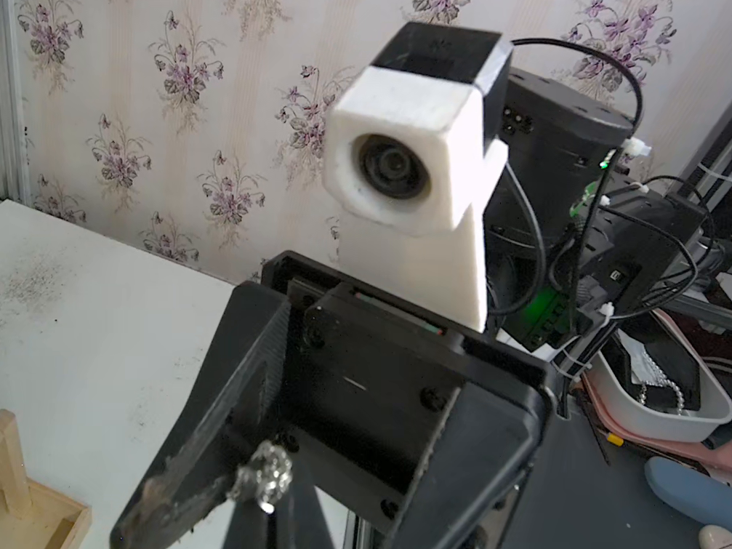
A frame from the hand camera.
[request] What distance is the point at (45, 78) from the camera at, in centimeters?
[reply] About 71.3 centimeters
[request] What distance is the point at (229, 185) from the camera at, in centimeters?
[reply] About 79.9 centimeters
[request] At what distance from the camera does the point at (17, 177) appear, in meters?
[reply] About 0.805 meters
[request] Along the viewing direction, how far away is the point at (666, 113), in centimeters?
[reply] About 67.6 centimeters
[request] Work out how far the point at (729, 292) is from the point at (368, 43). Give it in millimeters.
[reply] About 1076 millimeters
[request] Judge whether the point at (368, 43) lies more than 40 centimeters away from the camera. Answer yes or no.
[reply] Yes
